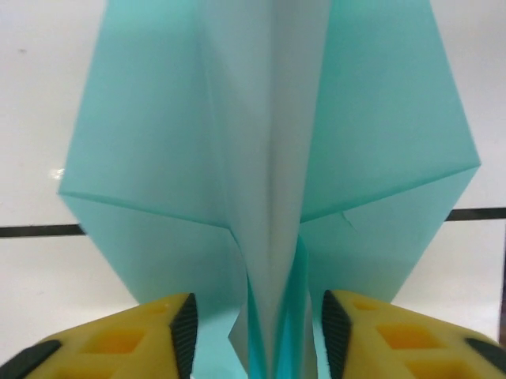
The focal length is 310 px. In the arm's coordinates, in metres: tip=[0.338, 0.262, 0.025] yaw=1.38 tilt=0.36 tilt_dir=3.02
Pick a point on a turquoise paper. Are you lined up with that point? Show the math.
Turquoise paper: at (220, 106)
Spot straight below the gripper: (260, 294)
Gap right in the image ≈ -0.012 m
Gap up in the image ≈ 0.061 m
Image right, in the arm's axes = (cos(yaw), sin(yaw)) = (cos(1.38), sin(1.38)) = (0.190, 0.982)
Image up, in the arm's axes = (-sin(yaw), cos(yaw)) = (-0.982, 0.190)
Move = gap right * image right + gap up * image up = -0.012 * (0.190, 0.982) + 0.061 * (-0.982, 0.190) = (-0.062, 0.000) m
Target = tip + move = (0.338, 0.262) + (-0.062, 0.000) = (0.276, 0.262) m
Distance to move = sqrt((-0.062)^2 + 0.000^2) = 0.062 m
Lined up (within 0.02 m)? 0.062 >= 0.02, so no
